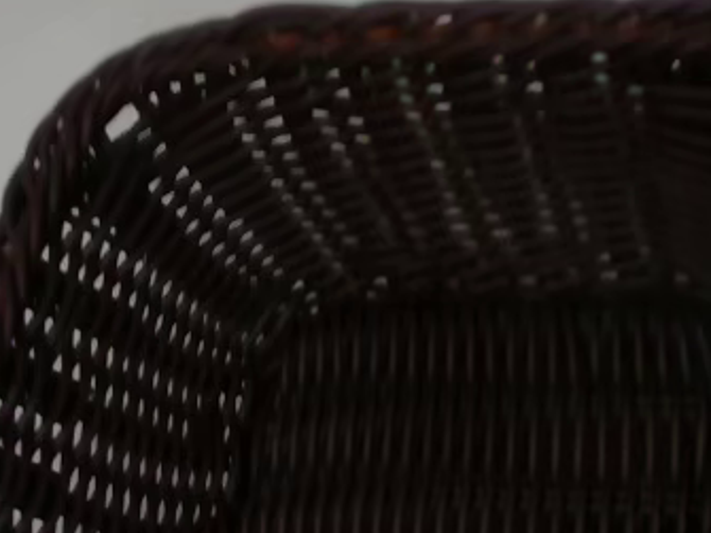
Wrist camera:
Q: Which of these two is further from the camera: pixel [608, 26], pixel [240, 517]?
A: pixel [240, 517]
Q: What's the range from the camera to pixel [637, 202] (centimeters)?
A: 36.5 cm
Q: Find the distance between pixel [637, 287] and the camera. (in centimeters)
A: 39.8 cm
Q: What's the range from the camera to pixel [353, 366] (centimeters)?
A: 42.3 cm
